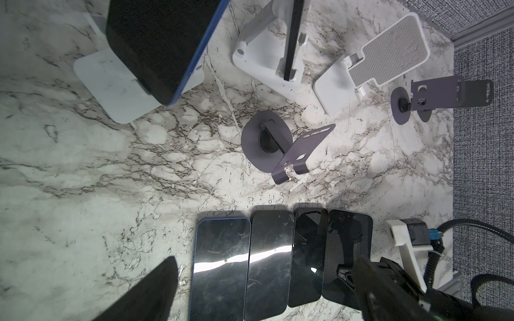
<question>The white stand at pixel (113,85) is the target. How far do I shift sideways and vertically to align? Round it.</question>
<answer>left by 0.15 metres; up by 0.07 metres</answer>
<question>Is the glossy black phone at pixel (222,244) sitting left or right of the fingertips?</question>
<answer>left</answer>
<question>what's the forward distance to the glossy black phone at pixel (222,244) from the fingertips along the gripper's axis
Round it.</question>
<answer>around 0.10 metres</answer>
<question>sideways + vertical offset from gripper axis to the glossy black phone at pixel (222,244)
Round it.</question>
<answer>left by 0.05 metres; down by 0.10 metres</answer>
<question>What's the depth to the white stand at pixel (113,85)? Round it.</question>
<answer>around 0.18 metres</answer>
